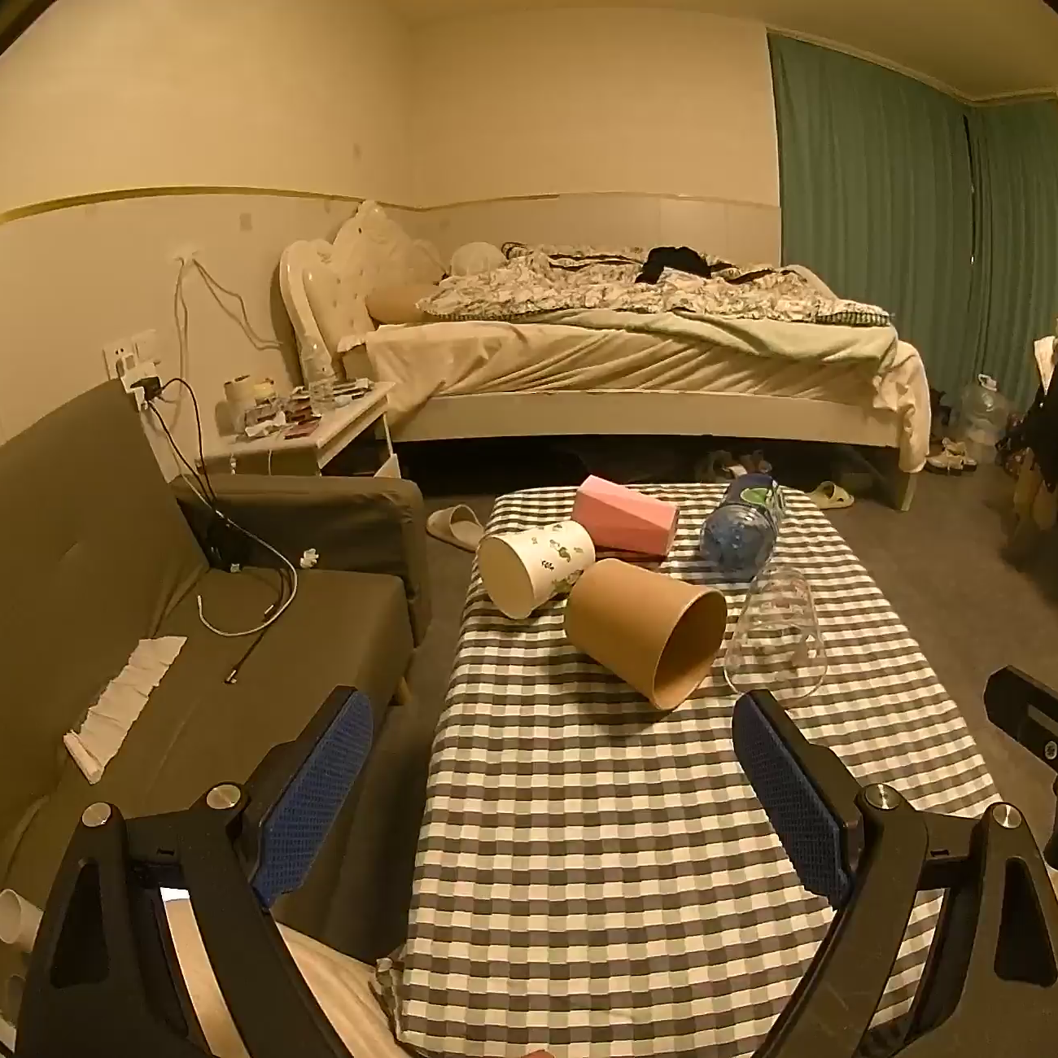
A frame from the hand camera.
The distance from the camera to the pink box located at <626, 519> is 18.5 inches.
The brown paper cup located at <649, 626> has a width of 2.9 inches.
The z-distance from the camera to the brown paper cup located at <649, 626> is 12.0 inches.
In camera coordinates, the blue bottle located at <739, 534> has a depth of 17.2 inches.
